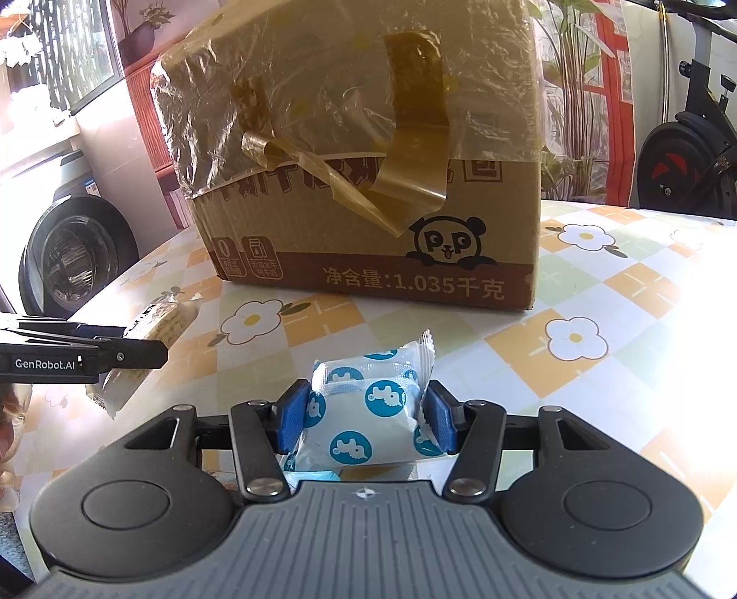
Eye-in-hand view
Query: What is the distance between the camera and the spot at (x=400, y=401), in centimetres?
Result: That's 11.8 centimetres.
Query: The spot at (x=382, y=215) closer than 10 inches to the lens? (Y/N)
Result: Y
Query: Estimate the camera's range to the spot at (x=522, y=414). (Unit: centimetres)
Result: The depth is 14.8 centimetres.
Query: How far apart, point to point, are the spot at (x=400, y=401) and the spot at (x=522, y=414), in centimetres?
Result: They're about 7.3 centimetres apart.
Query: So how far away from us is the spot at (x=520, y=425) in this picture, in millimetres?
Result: The depth is 83 millimetres.
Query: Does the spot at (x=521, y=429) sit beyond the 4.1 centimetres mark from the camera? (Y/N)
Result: Y
